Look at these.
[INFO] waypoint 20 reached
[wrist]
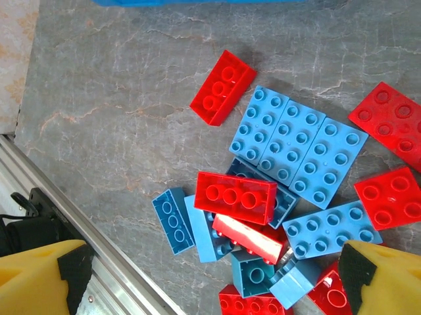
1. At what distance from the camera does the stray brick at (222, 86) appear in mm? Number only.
242
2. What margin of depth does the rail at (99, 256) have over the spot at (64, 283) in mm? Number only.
299
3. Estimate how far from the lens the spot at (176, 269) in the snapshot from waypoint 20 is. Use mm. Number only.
298
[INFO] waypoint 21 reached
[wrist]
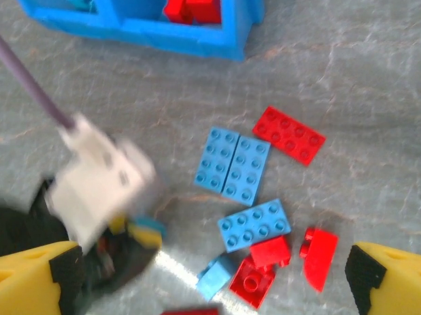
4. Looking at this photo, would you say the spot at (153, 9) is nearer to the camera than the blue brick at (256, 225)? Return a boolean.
False
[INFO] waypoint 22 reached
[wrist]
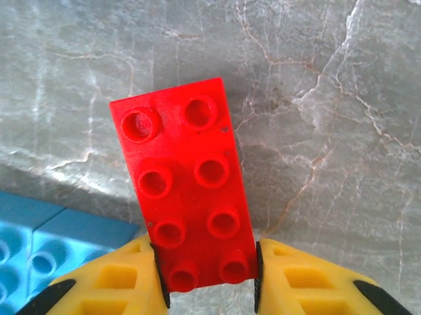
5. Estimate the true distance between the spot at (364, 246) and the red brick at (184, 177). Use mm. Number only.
80
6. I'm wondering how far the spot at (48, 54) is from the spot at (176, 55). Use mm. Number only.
47
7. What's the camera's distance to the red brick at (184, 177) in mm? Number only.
73
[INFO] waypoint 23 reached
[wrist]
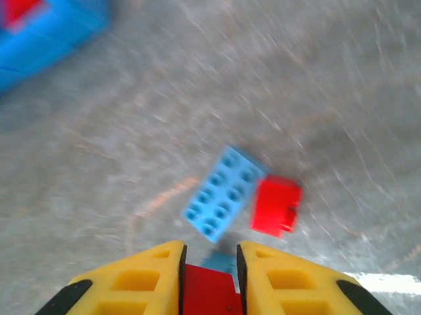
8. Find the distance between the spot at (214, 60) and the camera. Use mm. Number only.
198
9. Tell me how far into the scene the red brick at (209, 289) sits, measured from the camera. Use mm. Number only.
85
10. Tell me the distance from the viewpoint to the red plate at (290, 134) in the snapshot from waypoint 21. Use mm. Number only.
254
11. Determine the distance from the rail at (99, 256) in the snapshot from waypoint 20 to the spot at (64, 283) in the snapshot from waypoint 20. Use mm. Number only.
341
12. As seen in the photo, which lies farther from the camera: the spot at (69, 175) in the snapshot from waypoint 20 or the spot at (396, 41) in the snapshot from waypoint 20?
spot at (69, 175) in the snapshot from waypoint 20
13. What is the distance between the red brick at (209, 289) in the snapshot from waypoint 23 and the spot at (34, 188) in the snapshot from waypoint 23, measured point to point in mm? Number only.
289
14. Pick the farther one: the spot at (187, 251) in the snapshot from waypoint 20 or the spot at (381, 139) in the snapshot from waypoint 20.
spot at (187, 251) in the snapshot from waypoint 20
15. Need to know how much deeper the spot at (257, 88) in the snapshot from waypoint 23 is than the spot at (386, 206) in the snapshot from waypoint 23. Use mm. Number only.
30
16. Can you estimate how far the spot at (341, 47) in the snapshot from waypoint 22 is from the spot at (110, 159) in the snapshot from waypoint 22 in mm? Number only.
93
